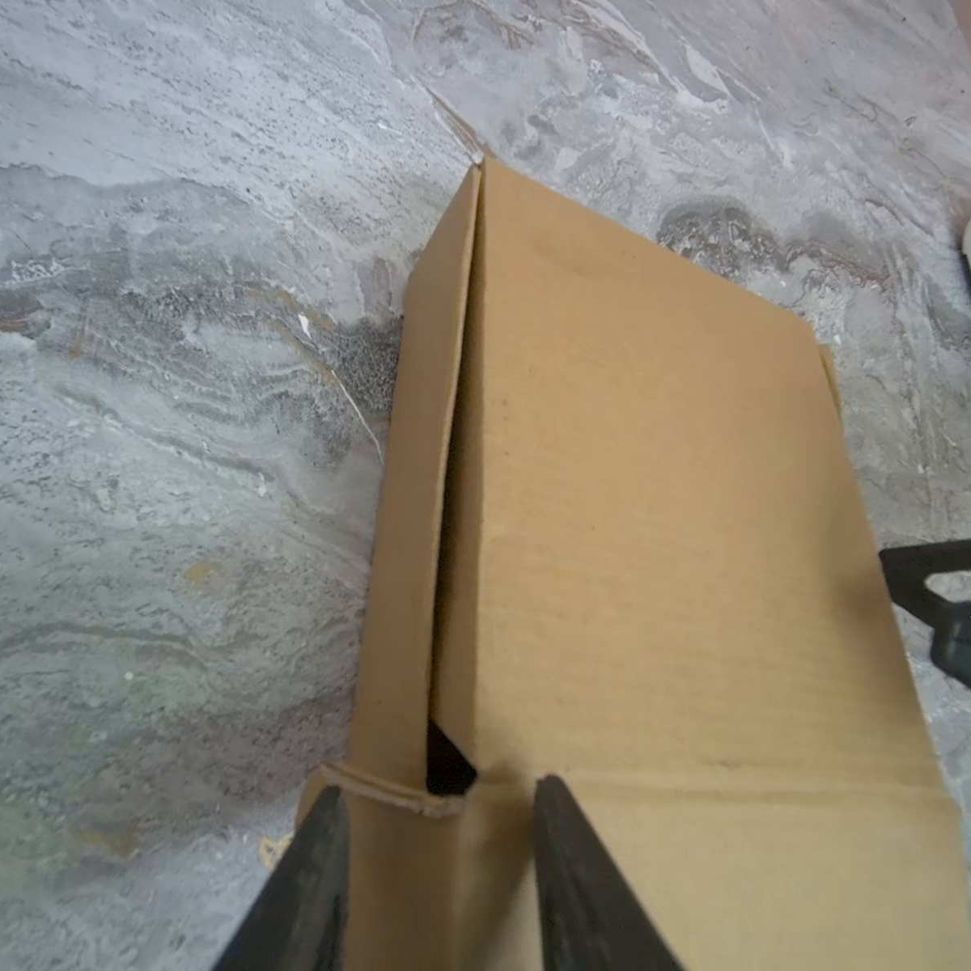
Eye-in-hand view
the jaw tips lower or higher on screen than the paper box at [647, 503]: lower
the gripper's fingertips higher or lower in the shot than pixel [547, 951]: higher
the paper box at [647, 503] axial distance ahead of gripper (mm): 62
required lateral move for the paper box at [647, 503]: right
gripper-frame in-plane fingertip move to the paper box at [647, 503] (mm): right: 54, up: 24
